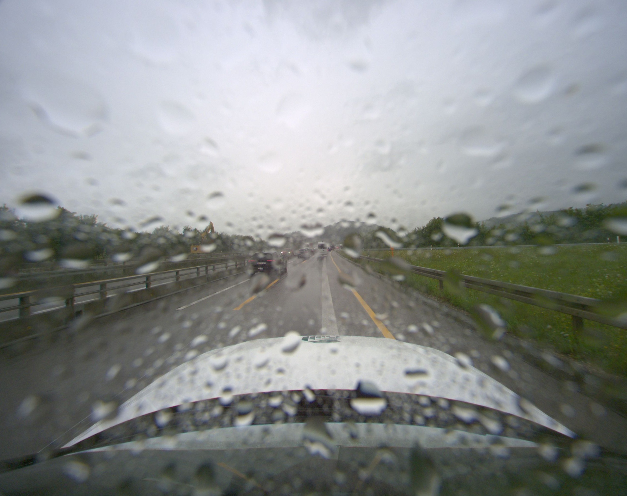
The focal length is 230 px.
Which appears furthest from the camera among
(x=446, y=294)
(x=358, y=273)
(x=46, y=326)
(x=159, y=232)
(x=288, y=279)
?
(x=159, y=232)

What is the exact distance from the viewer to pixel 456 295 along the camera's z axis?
654 centimetres

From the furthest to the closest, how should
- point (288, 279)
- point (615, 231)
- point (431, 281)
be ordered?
point (615, 231) → point (288, 279) → point (431, 281)

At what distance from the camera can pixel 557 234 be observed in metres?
33.5

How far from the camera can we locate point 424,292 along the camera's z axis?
26.0ft

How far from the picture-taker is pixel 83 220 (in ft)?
124

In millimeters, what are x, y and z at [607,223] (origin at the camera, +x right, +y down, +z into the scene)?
(36405, -2876, 29517)

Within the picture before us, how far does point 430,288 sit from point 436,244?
1898 inches

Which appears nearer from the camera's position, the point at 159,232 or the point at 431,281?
the point at 431,281

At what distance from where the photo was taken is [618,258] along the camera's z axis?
11148 mm

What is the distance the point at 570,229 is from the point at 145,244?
237 feet

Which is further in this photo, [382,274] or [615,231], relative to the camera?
[615,231]

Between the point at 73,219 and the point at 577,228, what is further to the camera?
the point at 73,219

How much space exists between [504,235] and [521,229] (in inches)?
101

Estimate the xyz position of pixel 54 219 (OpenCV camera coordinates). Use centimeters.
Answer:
(-3668, -377, 3269)

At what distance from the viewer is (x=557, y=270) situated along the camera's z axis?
31.4 feet

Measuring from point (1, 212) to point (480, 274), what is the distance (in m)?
49.6

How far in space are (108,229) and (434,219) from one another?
215ft

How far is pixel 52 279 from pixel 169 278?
7.84 meters

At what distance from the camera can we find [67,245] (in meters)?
34.4

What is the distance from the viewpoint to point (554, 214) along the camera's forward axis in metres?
32.8

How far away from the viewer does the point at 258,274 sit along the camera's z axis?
1290 centimetres

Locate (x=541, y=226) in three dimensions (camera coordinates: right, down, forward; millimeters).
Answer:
(31965, -2890, 33626)
